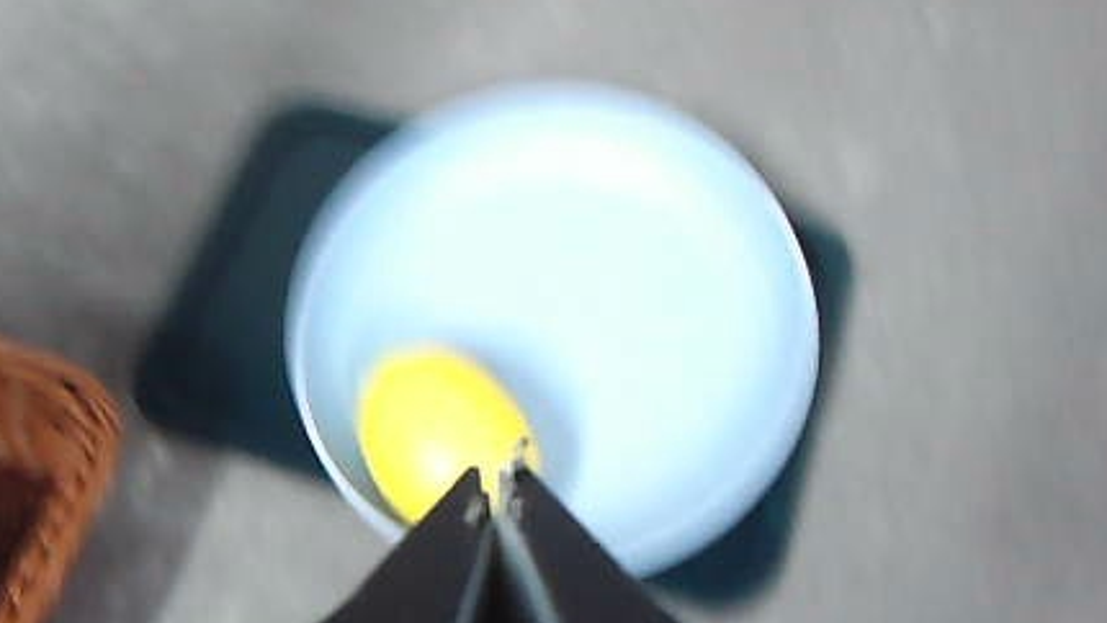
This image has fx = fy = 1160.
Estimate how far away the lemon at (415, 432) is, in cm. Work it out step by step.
Actual size ≈ 5.6 cm
Endpoints: (363, 456), (509, 391)
Apparent size = sqrt((509 - 363)^2 + (456 - 391)^2) = 160 px
Depth = focal length * actual size / apparent size = 1160 * 5.6 / 160 = 40.6 cm
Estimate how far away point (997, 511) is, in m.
0.41
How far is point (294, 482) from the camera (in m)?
0.46
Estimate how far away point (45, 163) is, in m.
0.54
